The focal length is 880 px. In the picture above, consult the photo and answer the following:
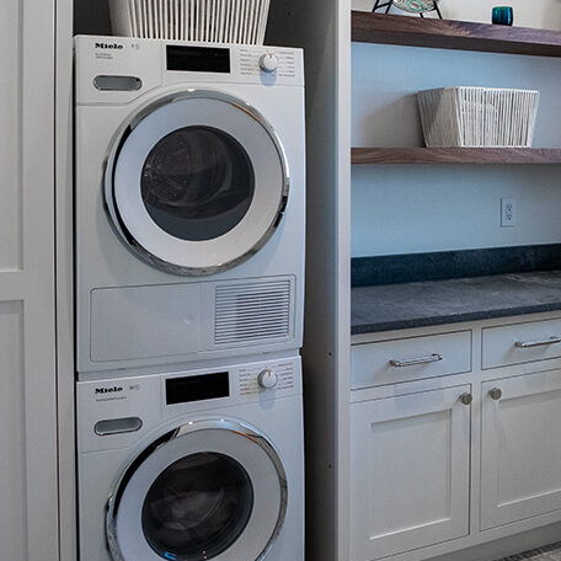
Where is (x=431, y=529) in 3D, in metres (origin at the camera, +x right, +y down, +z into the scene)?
(0.44, 0.73, 2.55)

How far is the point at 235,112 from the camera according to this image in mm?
2016

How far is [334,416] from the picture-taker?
2.30 meters

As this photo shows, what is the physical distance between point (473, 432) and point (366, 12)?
51.0 inches

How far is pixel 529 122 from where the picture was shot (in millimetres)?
2962

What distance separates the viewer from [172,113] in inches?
77.4

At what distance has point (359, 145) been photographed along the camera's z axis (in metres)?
2.95

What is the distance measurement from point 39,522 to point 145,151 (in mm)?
858

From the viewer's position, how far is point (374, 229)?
9.83 ft

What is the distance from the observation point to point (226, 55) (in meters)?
2.02

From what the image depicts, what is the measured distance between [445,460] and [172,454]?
0.88m

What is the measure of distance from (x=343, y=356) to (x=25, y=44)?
41.3 inches

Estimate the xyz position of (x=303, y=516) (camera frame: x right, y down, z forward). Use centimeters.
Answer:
(6, 60, 224)

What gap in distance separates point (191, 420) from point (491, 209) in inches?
63.6

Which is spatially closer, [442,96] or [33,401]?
[33,401]

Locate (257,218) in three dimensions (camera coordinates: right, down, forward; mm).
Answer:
(-52, -147, 2085)

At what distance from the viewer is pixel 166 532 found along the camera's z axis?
2.13 meters

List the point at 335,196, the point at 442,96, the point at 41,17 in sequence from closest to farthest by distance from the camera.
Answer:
the point at 41,17
the point at 335,196
the point at 442,96

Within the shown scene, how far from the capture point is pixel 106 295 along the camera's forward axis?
6.49ft

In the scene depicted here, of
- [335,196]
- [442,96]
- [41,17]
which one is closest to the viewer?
[41,17]

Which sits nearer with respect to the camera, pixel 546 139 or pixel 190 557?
pixel 190 557

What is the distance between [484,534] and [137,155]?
61.5 inches

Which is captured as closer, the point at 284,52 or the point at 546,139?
the point at 284,52
